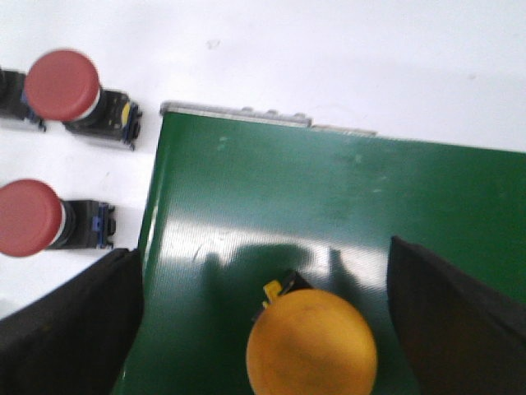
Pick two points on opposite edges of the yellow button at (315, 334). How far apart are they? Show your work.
Physical size ≈ 4.0 cm
Opposite edges: (250, 334), (371, 334)
Apparent size = 371 - 250 = 121 px
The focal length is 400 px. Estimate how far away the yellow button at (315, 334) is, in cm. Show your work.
Depth = focal length * physical size / apparent size = 400 * 4.0 / 121 = 13.2 cm
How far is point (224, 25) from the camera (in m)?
0.295
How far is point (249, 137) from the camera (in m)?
0.206
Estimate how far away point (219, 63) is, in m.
0.290
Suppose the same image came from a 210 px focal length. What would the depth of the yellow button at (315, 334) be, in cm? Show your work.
Depth = focal length * physical size / apparent size = 210 * 4.0 / 121 = 6.9 cm
